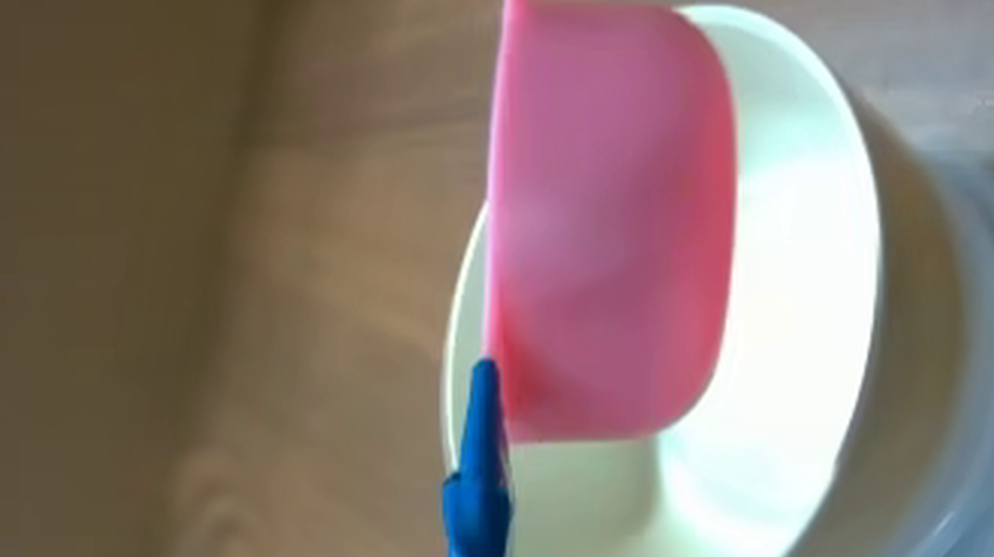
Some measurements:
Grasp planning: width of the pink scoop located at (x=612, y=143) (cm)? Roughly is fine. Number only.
3
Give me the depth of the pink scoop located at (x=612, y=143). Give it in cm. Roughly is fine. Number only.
13
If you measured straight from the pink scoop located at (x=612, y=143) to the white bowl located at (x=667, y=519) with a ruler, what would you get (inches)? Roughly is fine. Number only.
8
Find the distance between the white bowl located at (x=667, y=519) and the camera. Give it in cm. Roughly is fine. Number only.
32
